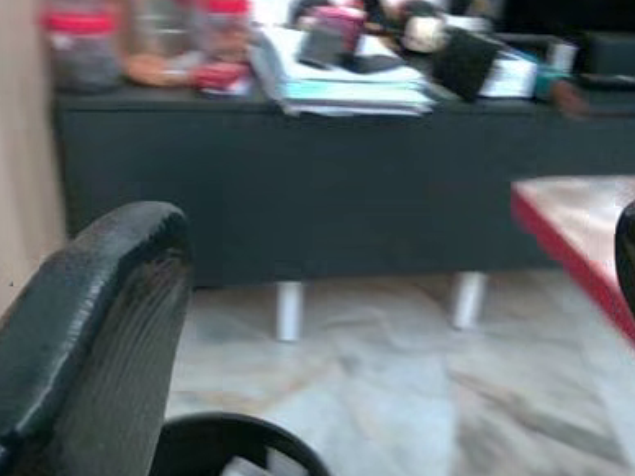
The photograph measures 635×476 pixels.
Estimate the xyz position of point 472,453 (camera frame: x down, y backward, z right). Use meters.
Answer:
(0.376, -1.137, 0.268)

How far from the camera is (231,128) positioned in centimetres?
100.7

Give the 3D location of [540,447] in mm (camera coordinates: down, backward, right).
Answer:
(373, -1162, 397)

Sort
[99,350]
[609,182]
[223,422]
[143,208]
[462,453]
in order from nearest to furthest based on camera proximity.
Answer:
[99,350]
[143,208]
[609,182]
[223,422]
[462,453]

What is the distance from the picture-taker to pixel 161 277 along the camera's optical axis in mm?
76

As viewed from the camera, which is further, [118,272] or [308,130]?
[308,130]

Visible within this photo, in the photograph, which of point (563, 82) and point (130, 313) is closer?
point (130, 313)

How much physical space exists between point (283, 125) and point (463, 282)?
22.57 inches

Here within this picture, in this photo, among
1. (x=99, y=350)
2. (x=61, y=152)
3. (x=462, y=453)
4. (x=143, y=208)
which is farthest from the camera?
(x=462, y=453)

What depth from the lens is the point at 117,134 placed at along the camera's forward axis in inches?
38.68

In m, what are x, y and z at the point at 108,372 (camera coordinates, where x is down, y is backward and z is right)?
(0.014, -0.067, -0.021)

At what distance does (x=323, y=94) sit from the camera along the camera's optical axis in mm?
970

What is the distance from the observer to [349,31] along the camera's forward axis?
1.023 meters

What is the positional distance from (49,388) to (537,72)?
1.159 metres

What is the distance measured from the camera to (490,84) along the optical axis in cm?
107.9

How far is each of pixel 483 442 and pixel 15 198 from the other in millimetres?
856

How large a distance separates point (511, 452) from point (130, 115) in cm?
84.7

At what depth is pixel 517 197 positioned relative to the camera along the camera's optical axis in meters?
0.445

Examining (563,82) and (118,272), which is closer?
(118,272)

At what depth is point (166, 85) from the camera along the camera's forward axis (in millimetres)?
1038

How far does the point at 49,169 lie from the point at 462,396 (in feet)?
2.740

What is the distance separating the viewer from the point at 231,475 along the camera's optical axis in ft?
2.704

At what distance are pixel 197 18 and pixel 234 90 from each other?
13.8cm
